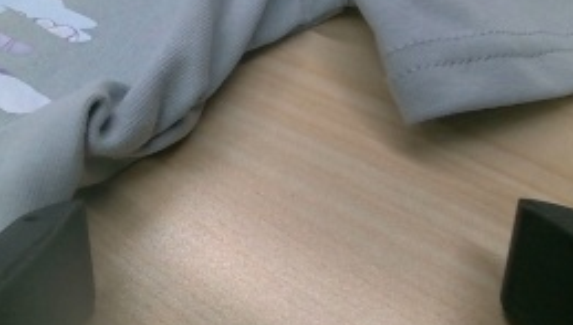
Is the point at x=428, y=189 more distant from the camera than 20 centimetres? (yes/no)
no
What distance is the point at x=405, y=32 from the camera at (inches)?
4.9 inches
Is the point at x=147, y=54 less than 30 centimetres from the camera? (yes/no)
yes
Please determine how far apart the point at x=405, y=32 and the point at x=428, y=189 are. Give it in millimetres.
40 millimetres
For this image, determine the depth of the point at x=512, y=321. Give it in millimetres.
100 millimetres
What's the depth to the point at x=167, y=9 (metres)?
0.139 metres
